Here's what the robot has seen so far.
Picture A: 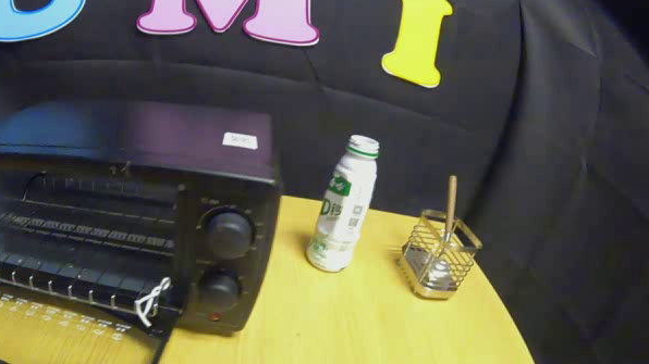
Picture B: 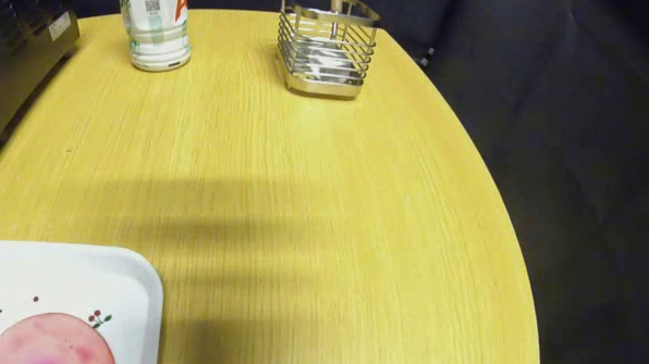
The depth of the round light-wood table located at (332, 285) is eight inches.
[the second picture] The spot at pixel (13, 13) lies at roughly eight inches from the camera.
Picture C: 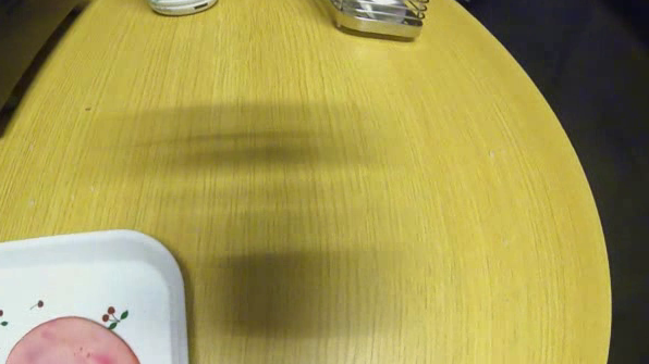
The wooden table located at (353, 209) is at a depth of seven inches.
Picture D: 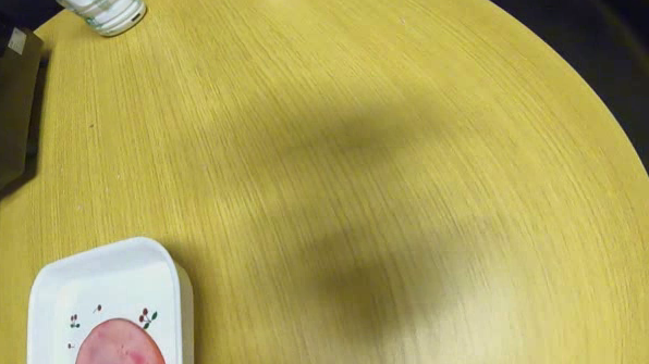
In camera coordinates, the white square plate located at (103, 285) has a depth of seven inches.
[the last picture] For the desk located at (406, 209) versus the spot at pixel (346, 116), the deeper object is the spot at pixel (346, 116).
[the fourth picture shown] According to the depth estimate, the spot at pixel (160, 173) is nine inches from the camera.
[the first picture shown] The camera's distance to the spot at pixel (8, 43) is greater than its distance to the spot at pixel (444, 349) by four inches.
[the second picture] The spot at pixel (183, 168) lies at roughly ten inches from the camera.
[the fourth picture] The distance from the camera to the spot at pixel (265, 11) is eleven inches.
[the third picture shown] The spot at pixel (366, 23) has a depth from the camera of eleven inches.
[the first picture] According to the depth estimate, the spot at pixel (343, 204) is eighteen inches from the camera.
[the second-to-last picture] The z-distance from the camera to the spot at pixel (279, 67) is ten inches.
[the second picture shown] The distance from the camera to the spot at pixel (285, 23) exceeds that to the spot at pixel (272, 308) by six inches.
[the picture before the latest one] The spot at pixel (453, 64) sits eleven inches from the camera.
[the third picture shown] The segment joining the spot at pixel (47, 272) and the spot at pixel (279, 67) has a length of eight inches.
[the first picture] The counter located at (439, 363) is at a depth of fourteen inches.
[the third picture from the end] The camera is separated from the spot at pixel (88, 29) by sixteen inches.
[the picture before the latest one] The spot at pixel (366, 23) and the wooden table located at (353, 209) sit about seven inches from each other.
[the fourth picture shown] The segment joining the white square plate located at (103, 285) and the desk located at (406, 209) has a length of seven inches.
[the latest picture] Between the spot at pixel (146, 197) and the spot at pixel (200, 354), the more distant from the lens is the spot at pixel (146, 197).
